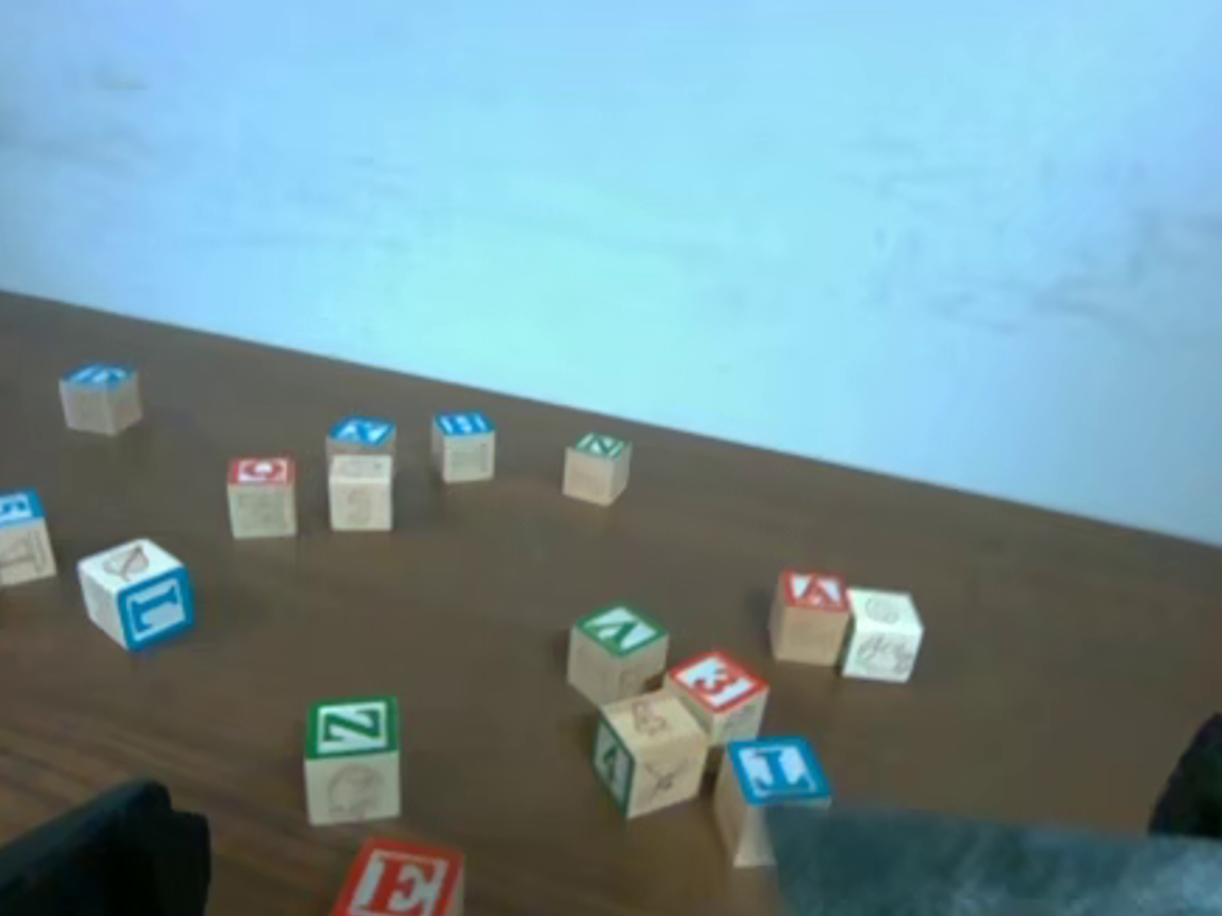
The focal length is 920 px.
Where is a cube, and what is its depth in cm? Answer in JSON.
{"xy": [352, 726], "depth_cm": 31.4}
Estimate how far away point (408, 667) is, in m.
0.391
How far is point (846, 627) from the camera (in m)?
0.419
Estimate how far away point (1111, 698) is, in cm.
43.3
